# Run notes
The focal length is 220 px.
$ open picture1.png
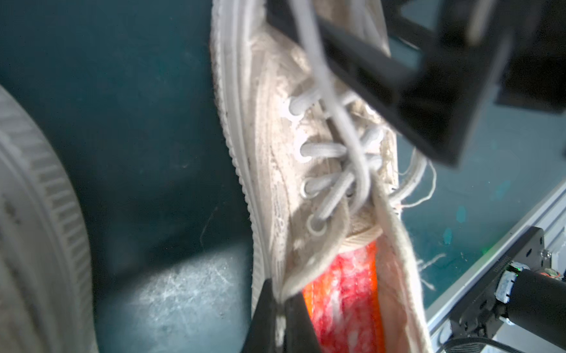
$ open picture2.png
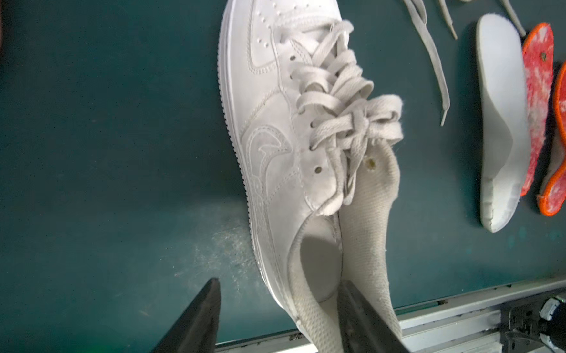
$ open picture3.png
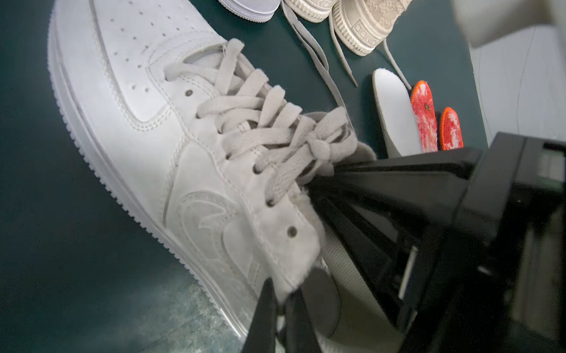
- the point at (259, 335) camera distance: 67 millimetres
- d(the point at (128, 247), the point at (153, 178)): 72 millimetres
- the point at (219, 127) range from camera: 104 millimetres
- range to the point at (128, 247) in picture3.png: 143 millimetres
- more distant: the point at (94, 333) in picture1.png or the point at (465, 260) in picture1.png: the point at (465, 260) in picture1.png
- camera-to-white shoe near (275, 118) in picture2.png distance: 143 millimetres
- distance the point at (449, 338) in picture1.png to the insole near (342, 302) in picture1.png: 251 millimetres
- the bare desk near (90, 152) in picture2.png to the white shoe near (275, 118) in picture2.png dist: 144 millimetres
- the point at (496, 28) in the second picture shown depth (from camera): 273 millimetres
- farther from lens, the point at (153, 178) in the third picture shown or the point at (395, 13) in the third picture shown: the point at (395, 13) in the third picture shown
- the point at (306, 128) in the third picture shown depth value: 110 millimetres
